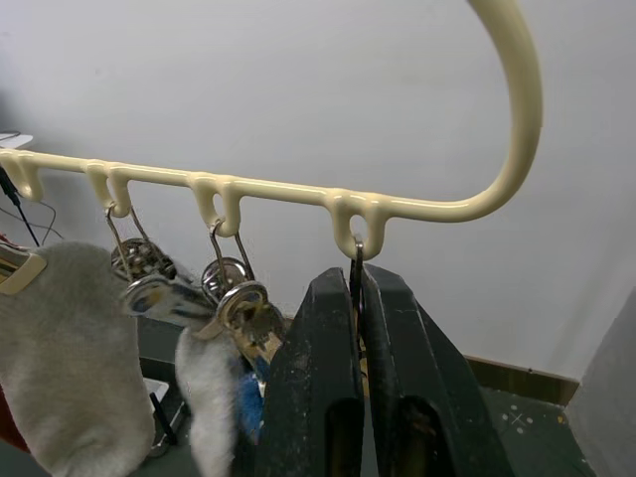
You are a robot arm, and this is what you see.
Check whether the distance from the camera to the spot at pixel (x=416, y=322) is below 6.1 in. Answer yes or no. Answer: yes
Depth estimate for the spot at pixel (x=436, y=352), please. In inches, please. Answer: 2.7
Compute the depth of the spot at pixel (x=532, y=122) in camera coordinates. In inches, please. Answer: 2.9
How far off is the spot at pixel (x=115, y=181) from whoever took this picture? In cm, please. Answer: 12.3
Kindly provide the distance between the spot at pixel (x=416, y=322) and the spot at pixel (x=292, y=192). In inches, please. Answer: 1.9
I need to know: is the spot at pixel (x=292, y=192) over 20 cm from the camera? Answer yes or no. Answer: no
